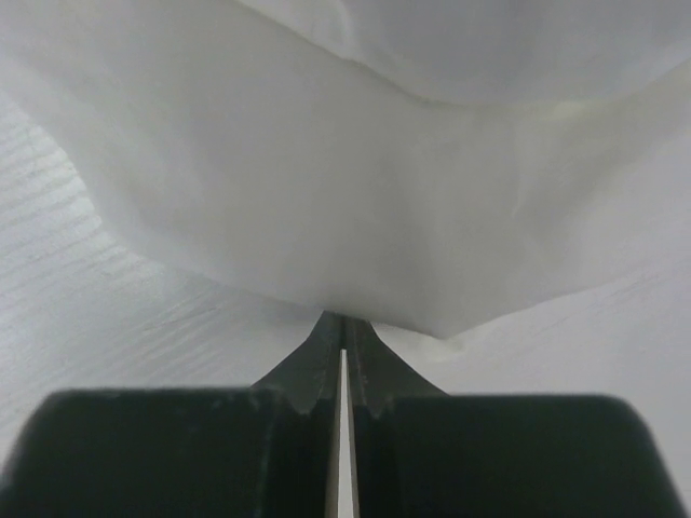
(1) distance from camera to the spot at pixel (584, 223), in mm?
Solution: 151
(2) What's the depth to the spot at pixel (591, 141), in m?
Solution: 0.138
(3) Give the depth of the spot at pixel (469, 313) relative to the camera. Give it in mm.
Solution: 160
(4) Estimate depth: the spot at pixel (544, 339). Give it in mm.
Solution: 184
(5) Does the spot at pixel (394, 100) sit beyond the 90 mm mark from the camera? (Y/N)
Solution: Y
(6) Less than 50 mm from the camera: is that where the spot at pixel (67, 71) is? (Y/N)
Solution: N
